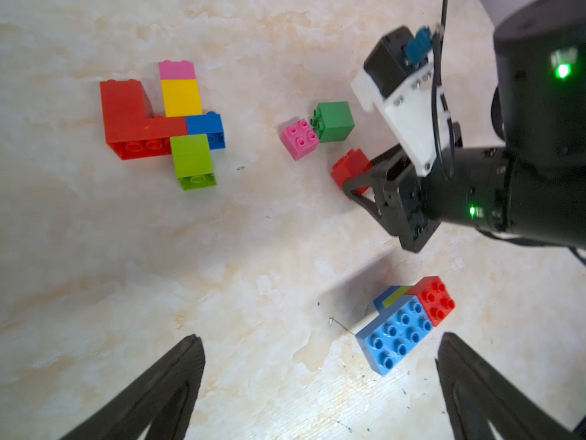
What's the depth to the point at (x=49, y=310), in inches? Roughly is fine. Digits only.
9
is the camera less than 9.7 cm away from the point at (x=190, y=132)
no
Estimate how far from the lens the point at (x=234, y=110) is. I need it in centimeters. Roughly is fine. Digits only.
29
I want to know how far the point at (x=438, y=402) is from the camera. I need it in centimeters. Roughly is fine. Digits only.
26
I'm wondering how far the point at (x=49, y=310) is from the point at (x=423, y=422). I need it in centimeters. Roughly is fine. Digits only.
35
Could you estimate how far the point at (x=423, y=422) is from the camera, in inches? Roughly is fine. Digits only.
10
